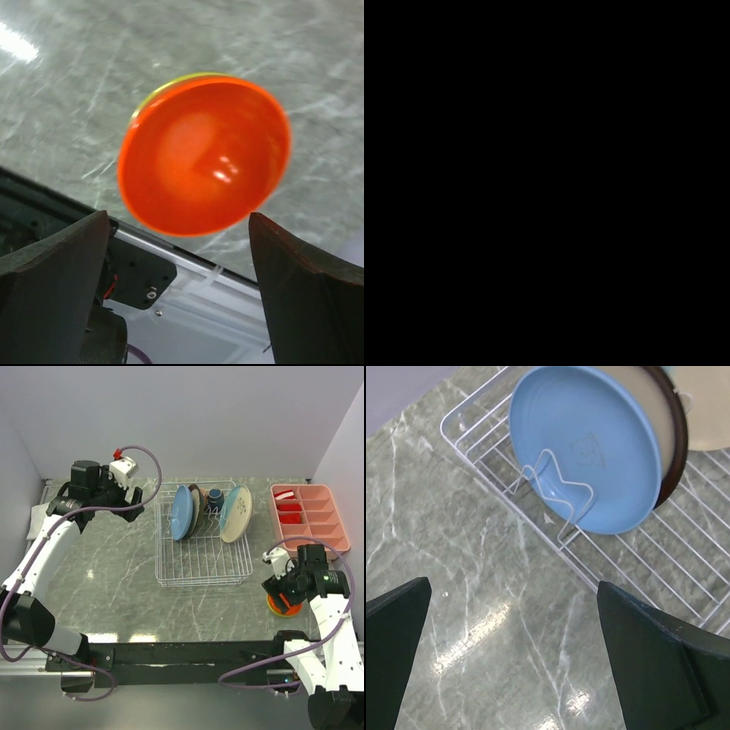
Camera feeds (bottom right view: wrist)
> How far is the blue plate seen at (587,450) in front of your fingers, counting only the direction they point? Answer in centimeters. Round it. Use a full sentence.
The blue plate seen at (587,450) lies ahead of the gripper tips, along the gripper axis, by 22 cm.
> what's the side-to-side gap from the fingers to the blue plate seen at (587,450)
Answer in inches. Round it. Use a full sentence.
To be in line with the blue plate seen at (587,450), the fingertips should slide 3 in right.
